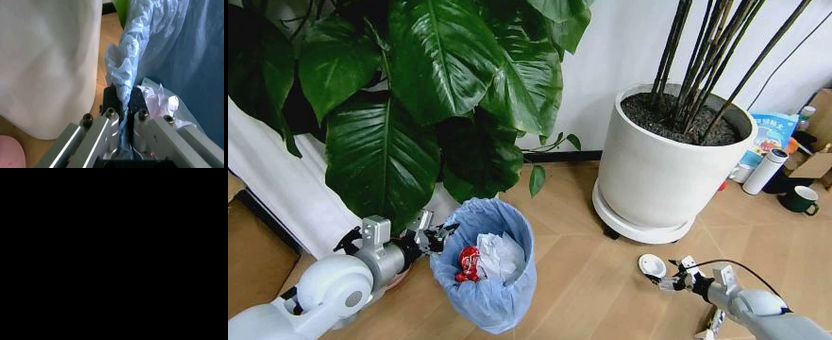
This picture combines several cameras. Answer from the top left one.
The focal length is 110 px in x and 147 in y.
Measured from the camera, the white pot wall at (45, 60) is 19.6 cm away.
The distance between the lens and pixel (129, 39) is 12.4 cm.
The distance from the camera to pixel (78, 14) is 19.2 cm.
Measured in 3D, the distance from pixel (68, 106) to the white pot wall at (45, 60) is 15.3 cm.
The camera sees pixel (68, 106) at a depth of 32.7 cm.
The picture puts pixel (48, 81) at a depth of 22.6 cm.
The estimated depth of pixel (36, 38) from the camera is 16.5 cm.
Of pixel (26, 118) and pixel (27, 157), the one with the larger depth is pixel (27, 157).
